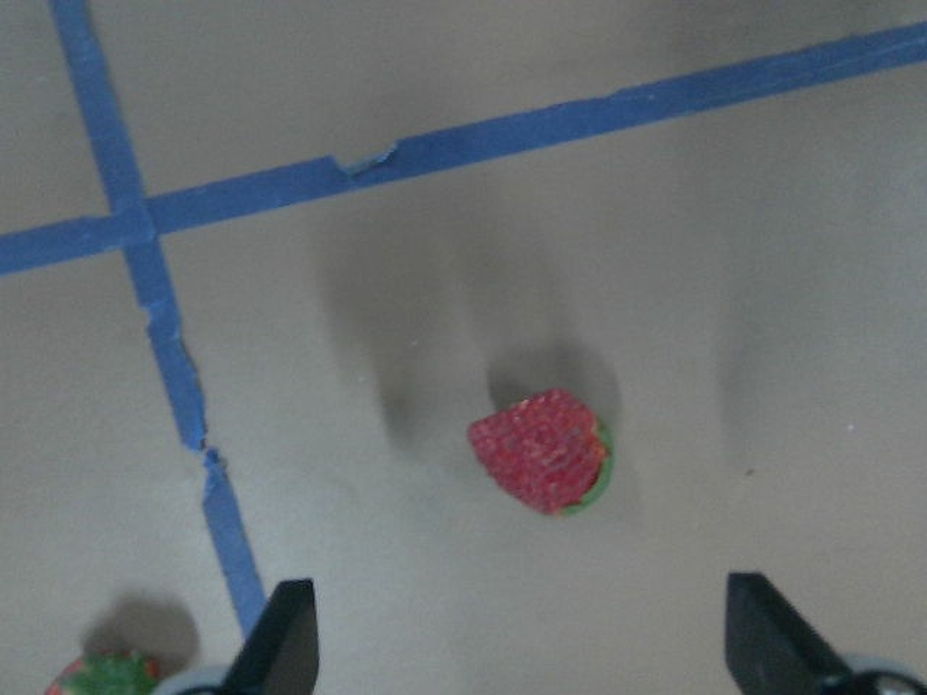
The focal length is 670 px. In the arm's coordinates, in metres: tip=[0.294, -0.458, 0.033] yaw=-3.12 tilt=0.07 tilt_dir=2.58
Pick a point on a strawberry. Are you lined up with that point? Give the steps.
Strawberry: pixel (545, 448)
Going straight down, the gripper lands at: (500, 528)
Offset right in the image ≈ 0.009 m
Offset up in the image ≈ 0.032 m
Image right, in the arm's axes = (cos(yaw), sin(yaw)) = (cos(-3.12), sin(-3.12)) = (-1.000, -0.022)
Image up, in the arm's axes = (-sin(yaw), cos(yaw)) = (0.022, -1.000)
Move = offset right × image right + offset up × image up = 0.009 × (-1.000, -0.022) + 0.032 × (0.022, -1.000) = (-0.008, -0.032) m
Target = tip + move = (0.294, -0.458) + (-0.008, -0.032) = (0.286, -0.490) m
Length of the move = √((-0.008)² + (-0.032)²) = 0.033 m
Lined up (within 0.02 m)? 0.033 ≥ 0.02, so no
